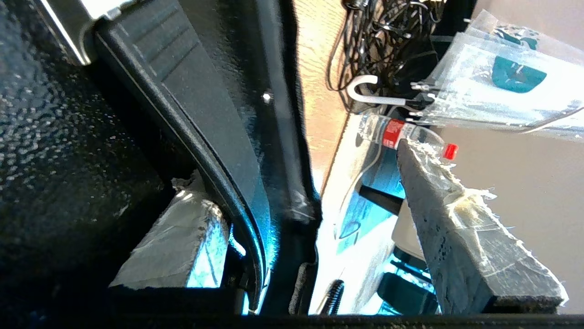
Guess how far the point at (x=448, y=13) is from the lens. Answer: ~551 mm.
